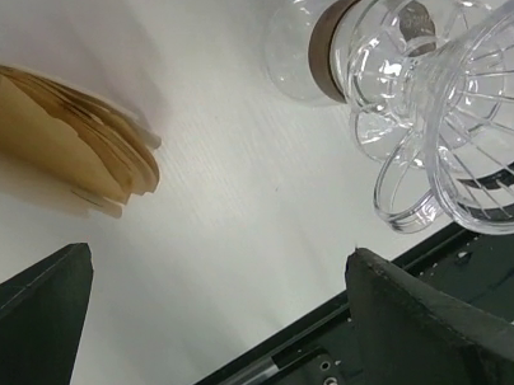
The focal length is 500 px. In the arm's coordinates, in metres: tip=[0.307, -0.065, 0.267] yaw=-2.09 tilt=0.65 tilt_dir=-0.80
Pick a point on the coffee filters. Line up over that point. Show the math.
Coffee filters: pixel (66, 140)
Where the gripper would land: (154, 145)
Gap right in the image ≈ -0.056 m
Gap up in the image ≈ 0.016 m
Image right, in the arm's axes = (cos(yaw), sin(yaw)) = (cos(-2.09), sin(-2.09)) = (-0.496, -0.868)
Image up, in the arm's axes = (-sin(yaw), cos(yaw)) = (0.868, -0.496)
Move = gap right · image right + gap up · image up = -0.056 · (-0.496, -0.868) + 0.016 · (0.868, -0.496) = (0.042, 0.041) m
New position = tip + move = (0.307, -0.065) + (0.042, 0.041) = (0.349, -0.024) m
Distance to move = √(0.042² + 0.041²) = 0.059 m
Lined up to begin with (within 0.02 m)? 0.059 ≥ 0.02, so no
